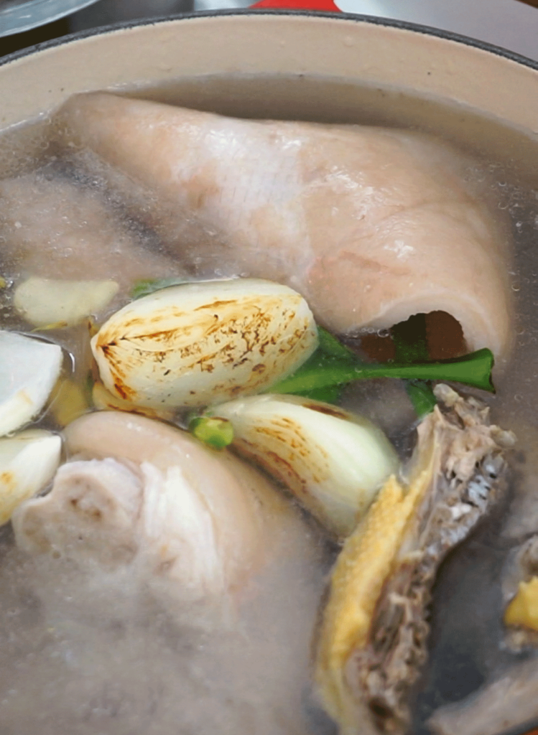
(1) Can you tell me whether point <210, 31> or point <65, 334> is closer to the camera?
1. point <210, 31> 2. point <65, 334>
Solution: 2
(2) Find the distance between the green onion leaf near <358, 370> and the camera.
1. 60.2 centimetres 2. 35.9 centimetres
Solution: 2
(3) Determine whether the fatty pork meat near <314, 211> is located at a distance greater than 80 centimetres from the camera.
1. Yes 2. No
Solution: 2
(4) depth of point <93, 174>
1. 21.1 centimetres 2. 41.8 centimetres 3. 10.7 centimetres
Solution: 2
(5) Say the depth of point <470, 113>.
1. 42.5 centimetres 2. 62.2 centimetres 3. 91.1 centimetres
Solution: 1
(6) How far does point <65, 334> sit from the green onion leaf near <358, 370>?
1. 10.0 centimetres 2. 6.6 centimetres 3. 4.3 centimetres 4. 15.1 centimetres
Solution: 1
